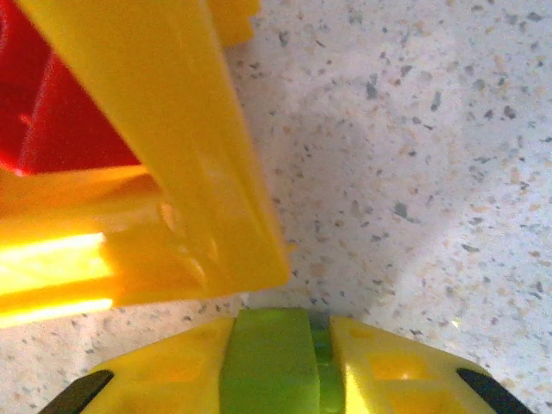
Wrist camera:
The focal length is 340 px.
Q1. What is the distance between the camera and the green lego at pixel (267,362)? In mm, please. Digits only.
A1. 72

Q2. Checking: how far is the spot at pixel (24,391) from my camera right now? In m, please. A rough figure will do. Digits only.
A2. 0.11

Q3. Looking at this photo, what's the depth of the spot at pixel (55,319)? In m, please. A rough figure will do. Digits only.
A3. 0.10

